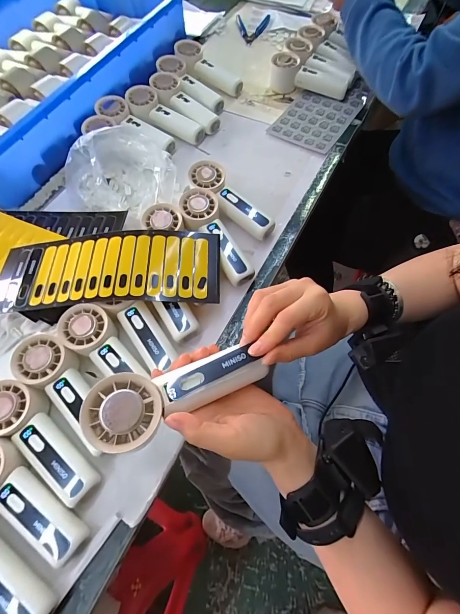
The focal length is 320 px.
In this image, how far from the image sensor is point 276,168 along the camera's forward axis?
0.571 metres

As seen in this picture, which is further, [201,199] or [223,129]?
[223,129]

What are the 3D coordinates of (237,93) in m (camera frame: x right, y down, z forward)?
(0.017, -0.462, 0.671)

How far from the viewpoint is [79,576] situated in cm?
34.0

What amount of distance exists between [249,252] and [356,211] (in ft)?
2.023

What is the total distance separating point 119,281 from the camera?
1.360 ft

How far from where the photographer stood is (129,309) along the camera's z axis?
0.417 meters

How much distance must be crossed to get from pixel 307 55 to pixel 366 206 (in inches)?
17.15

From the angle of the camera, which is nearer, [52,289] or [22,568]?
[22,568]

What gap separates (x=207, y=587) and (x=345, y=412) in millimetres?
826

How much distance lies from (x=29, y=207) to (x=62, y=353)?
326 mm

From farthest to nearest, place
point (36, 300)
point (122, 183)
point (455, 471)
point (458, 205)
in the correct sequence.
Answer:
point (458, 205) > point (122, 183) > point (36, 300) > point (455, 471)

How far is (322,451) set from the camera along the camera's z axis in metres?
0.295

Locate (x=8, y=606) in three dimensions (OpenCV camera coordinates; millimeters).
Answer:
(-196, 266, 312)

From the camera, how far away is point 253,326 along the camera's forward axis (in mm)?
287

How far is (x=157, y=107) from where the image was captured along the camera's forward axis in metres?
0.603

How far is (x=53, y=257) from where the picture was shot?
46.0 centimetres

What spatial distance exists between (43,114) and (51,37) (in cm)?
45.7

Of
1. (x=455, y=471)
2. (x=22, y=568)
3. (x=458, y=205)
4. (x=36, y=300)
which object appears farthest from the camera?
(x=458, y=205)

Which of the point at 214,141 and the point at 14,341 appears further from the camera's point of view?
the point at 214,141

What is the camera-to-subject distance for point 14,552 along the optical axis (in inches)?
13.58

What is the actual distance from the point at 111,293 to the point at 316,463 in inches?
11.72

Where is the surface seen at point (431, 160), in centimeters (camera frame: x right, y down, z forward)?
(40.4, -29.3, 60.9)
